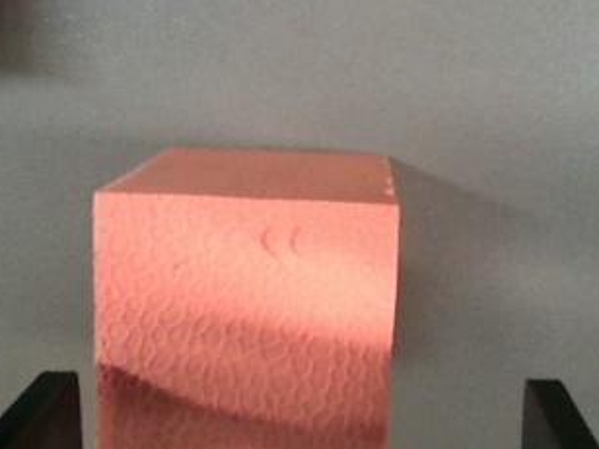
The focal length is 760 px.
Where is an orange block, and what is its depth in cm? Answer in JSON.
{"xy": [247, 261], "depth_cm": 14.5}
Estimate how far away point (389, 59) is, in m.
0.20
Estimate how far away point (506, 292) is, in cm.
20.9
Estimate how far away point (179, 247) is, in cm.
14.6
